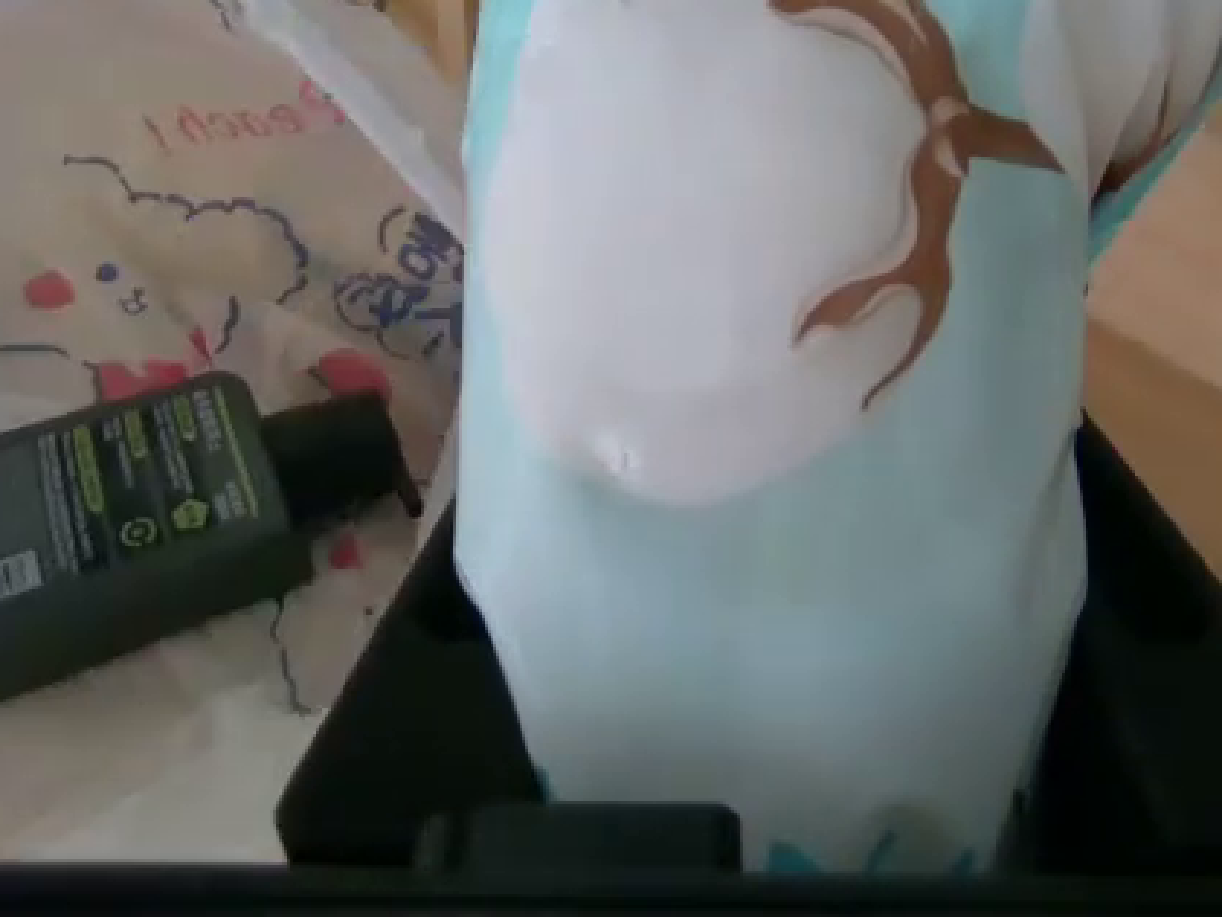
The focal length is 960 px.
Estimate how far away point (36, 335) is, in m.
0.32
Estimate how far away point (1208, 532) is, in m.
0.34
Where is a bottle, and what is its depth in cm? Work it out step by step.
Pixel: (79, 555)
Edges: (73, 411), (147, 646)
Span in the image = √((147 - 73)² + (646 - 411)²) = 246 px
Actual span ≈ 6.7 cm
Depth = focal length × actual span / span in the image = 960 × 6.7 / 246 = 26.1 cm
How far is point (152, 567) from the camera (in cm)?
24.1
